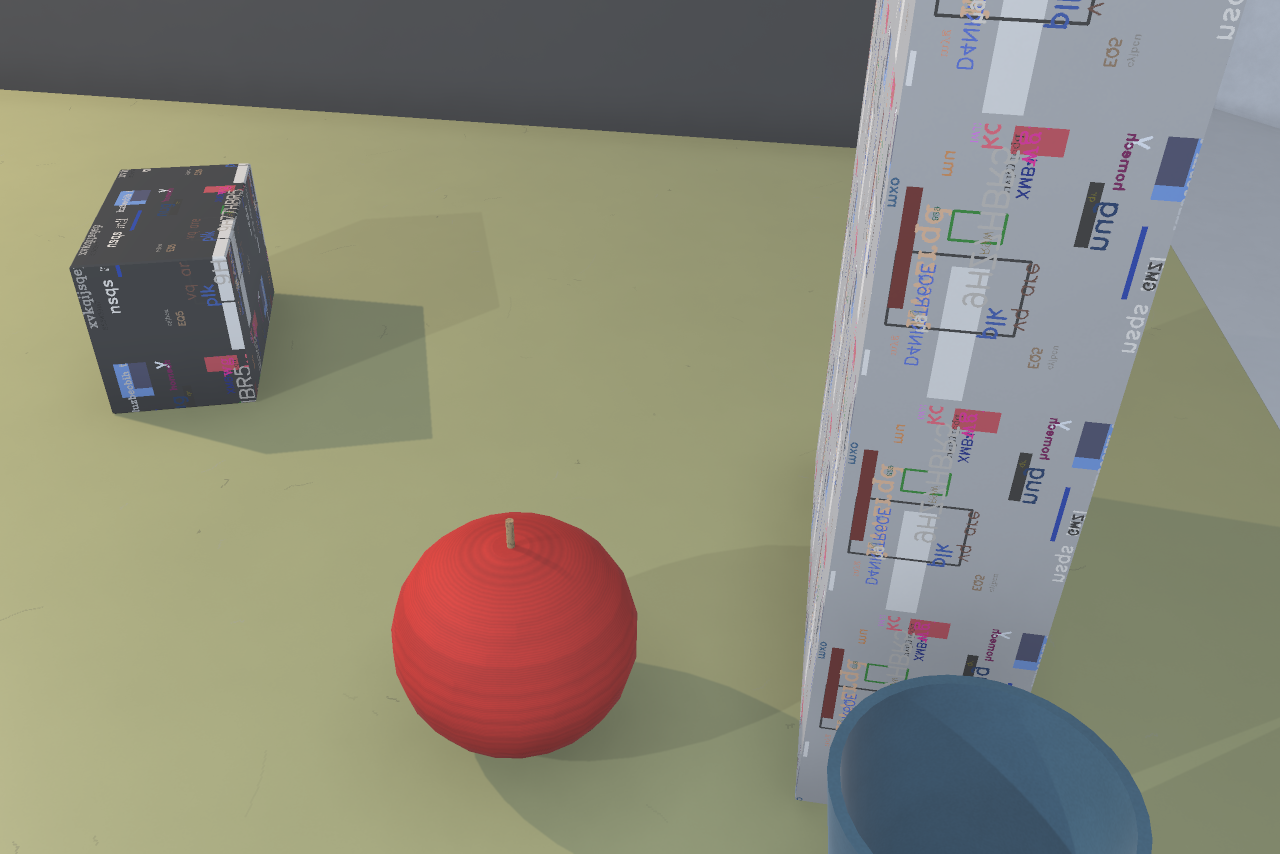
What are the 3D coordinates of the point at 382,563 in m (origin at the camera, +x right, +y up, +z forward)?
(-0.105, -0.056, 0.448)

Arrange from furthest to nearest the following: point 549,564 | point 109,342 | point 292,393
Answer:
1. point 292,393
2. point 109,342
3. point 549,564

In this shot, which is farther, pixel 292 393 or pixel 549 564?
pixel 292 393

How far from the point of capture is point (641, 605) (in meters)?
0.43

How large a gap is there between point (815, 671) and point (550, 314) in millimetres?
348

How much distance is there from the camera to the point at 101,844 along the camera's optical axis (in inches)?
13.34

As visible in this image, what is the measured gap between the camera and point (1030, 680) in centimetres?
31.1

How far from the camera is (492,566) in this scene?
33.8 cm

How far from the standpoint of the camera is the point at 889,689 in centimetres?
27.9

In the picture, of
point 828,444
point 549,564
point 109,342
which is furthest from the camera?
point 109,342

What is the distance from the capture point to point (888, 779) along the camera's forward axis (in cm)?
29.2

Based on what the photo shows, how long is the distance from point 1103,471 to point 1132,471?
0.01 metres

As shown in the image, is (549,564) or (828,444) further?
(828,444)

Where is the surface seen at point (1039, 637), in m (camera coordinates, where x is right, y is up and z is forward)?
(0.109, -0.058, 0.302)

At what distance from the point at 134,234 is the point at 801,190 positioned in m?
0.45

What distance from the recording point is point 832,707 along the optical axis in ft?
1.08

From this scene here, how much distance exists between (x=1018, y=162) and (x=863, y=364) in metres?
0.06

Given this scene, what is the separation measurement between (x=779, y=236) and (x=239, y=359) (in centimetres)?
35.4

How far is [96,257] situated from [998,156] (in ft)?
1.37

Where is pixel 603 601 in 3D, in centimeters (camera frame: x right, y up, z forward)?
(-1.1, -5.4, 34.3)

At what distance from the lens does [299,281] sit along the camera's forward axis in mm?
655

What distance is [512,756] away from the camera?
349 mm

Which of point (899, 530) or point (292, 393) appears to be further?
point (292, 393)
